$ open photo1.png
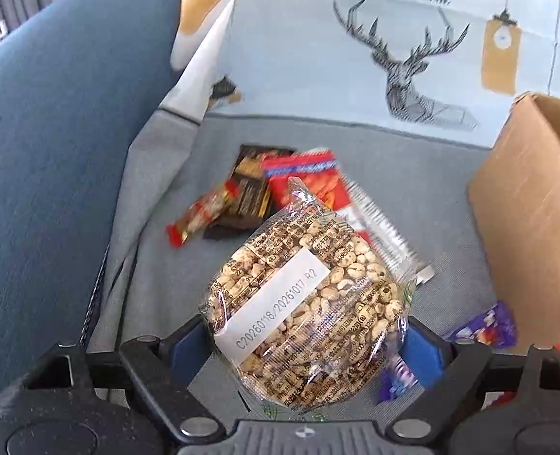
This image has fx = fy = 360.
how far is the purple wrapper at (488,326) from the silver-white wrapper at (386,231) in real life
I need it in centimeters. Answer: 11.5
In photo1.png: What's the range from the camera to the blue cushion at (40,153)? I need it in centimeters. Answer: 17.8
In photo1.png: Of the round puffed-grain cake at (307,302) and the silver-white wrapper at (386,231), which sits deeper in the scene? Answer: silver-white wrapper
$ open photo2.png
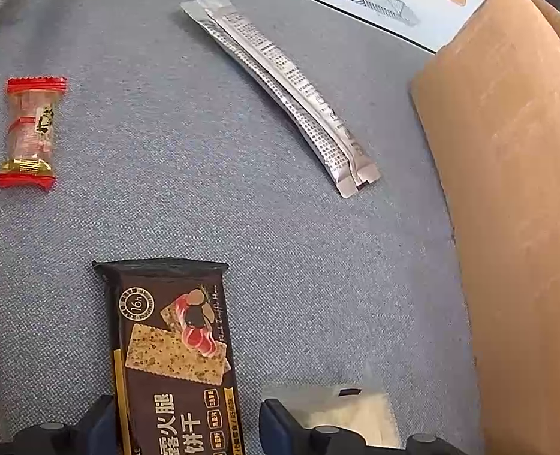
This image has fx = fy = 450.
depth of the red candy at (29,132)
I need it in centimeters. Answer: 18.1
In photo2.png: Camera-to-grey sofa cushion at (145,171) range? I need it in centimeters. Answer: 20.4
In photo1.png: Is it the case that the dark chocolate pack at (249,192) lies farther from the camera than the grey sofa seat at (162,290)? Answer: yes
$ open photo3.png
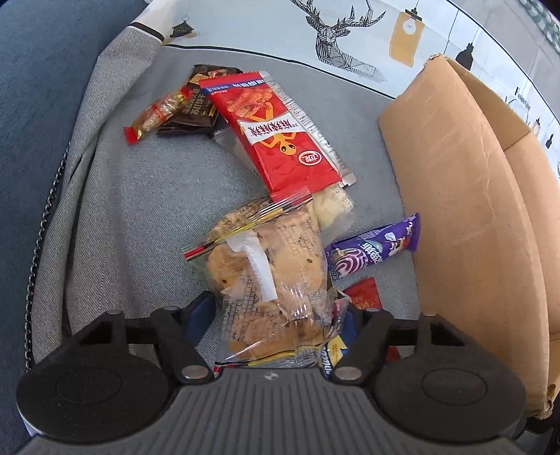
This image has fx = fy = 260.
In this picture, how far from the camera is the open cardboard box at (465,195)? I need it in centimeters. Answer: 17.2
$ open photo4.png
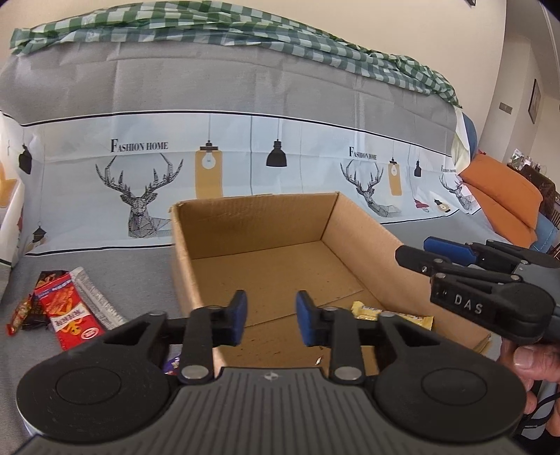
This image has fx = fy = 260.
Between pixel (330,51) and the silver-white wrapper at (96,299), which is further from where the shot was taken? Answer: pixel (330,51)
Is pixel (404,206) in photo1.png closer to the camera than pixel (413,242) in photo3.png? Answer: no
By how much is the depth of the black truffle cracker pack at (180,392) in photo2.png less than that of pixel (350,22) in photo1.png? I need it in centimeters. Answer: 28.0
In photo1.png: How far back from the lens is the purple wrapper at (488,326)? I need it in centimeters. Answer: 22.5
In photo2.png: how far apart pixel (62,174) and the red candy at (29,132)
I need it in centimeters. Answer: 2.7
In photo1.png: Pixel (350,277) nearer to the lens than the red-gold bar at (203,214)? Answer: yes
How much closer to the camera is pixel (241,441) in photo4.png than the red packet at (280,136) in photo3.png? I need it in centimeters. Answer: 15.5
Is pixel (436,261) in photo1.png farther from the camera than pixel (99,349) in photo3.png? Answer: yes
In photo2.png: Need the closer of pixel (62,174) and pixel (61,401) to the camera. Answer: pixel (61,401)
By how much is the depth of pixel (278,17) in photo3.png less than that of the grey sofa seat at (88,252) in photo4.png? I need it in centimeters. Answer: 4.8
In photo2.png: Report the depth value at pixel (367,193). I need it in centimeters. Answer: 25.9
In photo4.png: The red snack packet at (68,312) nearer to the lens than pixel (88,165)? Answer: yes
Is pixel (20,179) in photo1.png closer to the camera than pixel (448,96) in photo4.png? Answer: yes
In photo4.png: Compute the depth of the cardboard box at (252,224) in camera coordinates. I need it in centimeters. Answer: 39.0
